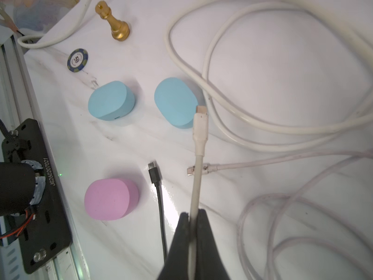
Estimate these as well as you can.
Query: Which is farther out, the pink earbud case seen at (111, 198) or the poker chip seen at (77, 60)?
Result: the poker chip
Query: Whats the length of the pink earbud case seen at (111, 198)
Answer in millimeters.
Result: 61 mm
